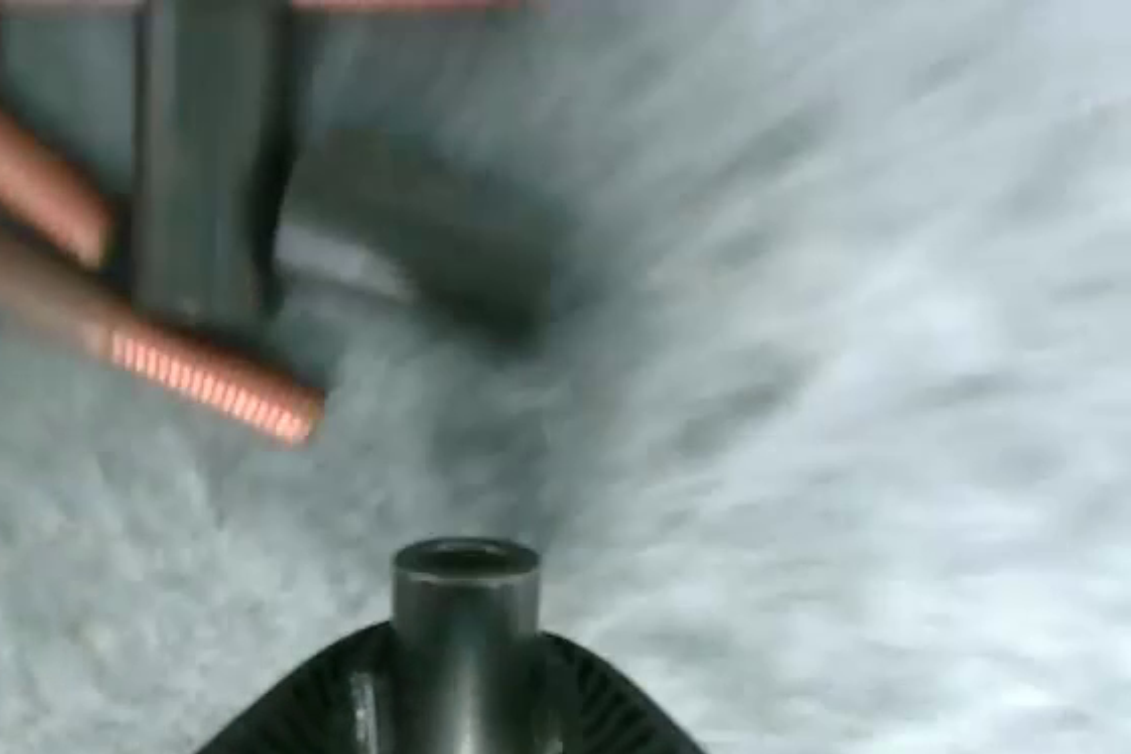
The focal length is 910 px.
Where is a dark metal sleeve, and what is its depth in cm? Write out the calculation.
Pixel: (466, 595)
Opposite edges: (394, 693), (534, 696)
Span in the image = √((534 − 394)² + (696 − 693)²) = 140 px
True span ≈ 1.7 cm
Distance from the camera = focal length × true span ÷ span in the image = 910 × 1.7 ÷ 140 = 11.1 cm
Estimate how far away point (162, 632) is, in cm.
13.4
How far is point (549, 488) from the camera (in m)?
0.127
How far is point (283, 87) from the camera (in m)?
0.105
